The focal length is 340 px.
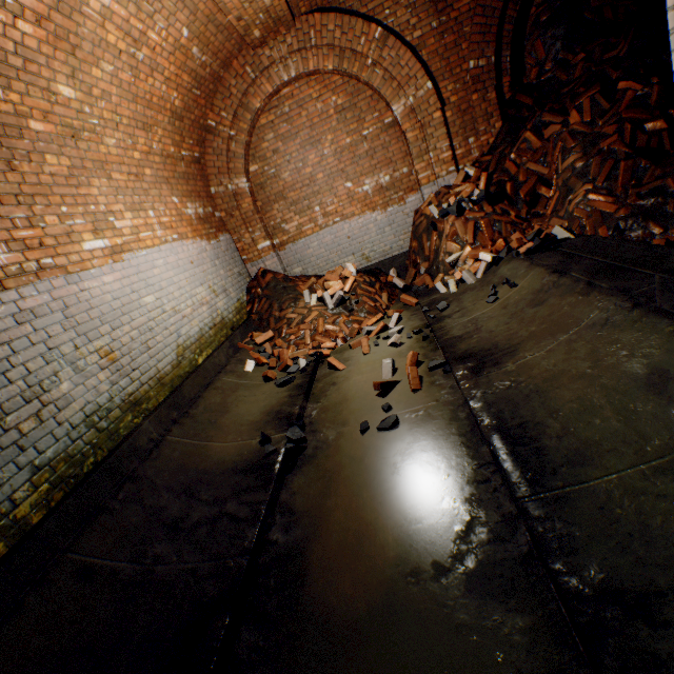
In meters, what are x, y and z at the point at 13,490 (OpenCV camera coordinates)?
(-2.24, 1.06, 2.33)

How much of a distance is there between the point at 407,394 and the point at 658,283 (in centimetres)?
204

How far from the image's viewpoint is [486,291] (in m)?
4.34

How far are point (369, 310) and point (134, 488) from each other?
4134 mm

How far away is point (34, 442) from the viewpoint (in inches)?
99.8

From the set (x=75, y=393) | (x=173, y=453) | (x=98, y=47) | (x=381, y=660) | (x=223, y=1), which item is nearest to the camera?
(x=381, y=660)

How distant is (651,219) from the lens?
362cm

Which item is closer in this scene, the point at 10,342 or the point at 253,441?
the point at 10,342

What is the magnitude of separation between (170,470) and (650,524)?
3.35m

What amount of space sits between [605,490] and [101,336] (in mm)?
4121

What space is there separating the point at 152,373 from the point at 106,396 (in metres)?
0.64

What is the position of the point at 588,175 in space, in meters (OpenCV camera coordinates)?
(3.18, -2.05, 4.27)

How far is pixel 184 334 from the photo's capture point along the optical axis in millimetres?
4598

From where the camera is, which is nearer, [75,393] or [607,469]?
[607,469]

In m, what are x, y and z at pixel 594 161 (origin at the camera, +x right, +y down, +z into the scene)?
(3.24, -2.21, 4.24)

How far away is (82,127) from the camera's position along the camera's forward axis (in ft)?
12.0

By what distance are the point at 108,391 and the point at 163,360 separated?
2.81ft

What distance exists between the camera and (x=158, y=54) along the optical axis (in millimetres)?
4344

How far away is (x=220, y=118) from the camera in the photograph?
6.12m

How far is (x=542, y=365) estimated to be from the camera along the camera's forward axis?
2.64 meters

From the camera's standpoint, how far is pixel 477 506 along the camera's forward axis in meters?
2.01

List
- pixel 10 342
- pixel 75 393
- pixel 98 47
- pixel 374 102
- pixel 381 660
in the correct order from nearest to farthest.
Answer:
pixel 381 660
pixel 10 342
pixel 75 393
pixel 98 47
pixel 374 102

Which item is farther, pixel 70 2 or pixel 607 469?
pixel 70 2
